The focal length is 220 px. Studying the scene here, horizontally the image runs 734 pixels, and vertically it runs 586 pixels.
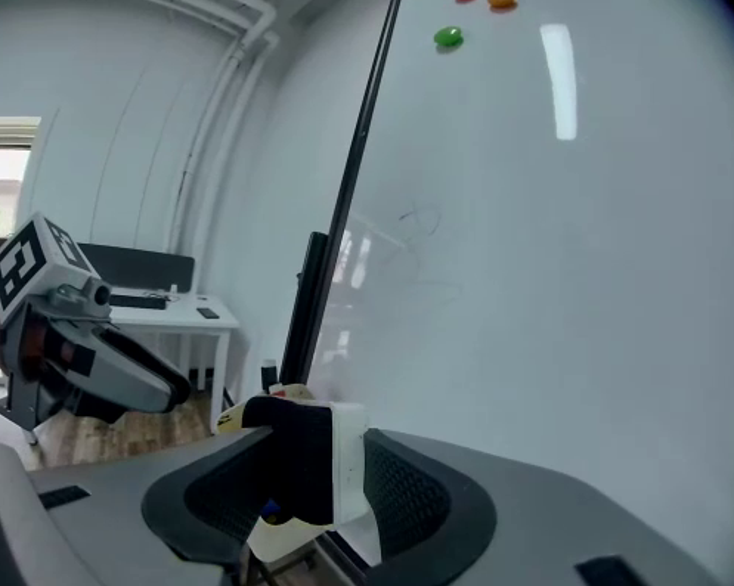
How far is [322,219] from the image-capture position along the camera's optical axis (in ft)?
2.75

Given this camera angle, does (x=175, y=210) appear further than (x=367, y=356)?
Yes

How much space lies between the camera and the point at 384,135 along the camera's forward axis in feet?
0.66

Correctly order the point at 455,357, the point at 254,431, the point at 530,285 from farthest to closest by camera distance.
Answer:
the point at 455,357 > the point at 530,285 > the point at 254,431

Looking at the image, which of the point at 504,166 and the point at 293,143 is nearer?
the point at 504,166

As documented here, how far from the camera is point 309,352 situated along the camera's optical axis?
22.7cm

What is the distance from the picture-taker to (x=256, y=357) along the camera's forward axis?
3.480 feet

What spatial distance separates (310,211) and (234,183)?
0.96 meters

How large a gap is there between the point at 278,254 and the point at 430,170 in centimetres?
97.0

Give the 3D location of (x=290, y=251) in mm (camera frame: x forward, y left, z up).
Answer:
(950, 336, 190)

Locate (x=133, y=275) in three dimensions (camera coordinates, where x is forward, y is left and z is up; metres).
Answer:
(0.910, 1.381, 0.156)

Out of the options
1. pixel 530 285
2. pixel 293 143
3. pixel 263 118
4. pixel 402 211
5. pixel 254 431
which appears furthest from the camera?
pixel 263 118

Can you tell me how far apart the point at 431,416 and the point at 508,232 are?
0.417ft

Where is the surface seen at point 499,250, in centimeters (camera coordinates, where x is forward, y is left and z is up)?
(13.0, -8.1, 2.7)

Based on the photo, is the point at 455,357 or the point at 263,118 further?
the point at 263,118

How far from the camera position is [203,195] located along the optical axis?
1.23 m

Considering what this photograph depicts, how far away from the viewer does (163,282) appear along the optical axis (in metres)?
1.06

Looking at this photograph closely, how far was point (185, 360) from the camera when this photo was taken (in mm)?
1248

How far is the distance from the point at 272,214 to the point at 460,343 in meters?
1.20

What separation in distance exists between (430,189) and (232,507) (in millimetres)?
216

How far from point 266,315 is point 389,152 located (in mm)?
1003

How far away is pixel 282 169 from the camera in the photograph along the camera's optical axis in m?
1.10

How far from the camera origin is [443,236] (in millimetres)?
155
